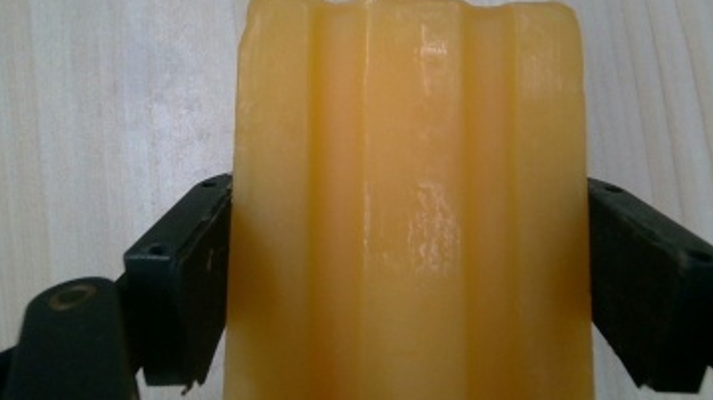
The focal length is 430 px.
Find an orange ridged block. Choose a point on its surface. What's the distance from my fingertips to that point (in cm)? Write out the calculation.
Where the fingertips would meet: pixel (394, 190), depth ≈ 11.2 cm
Orange ridged block: pixel (409, 263), depth ≈ 7.6 cm
Ahead = object depth - fingertip depth = 7.6 - 11.2 = -3.6 cm
Right of the fingertips ≈ 0.0 cm
Down from the fingertips ≈ 1.1 cm
Straight-line distance = √(ahead² + right² + down²) = √((-3.6)² + 0.0² + 1.1²) = 3.8 cm
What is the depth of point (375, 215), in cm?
7.6
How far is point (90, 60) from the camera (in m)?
0.18
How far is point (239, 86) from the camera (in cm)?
8.2
